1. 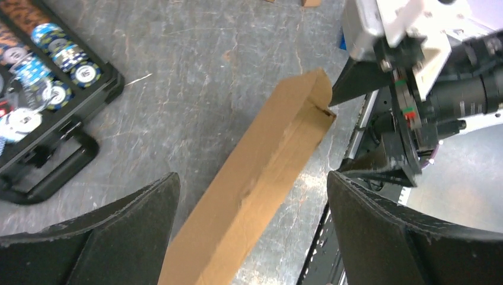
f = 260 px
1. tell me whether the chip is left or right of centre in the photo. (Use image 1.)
Left.
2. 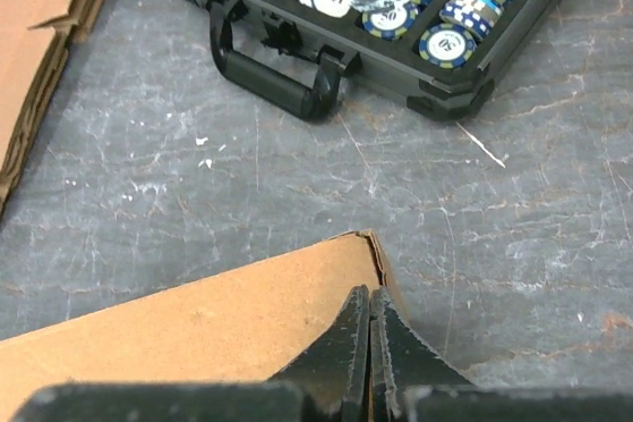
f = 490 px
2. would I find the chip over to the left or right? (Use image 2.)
Right.
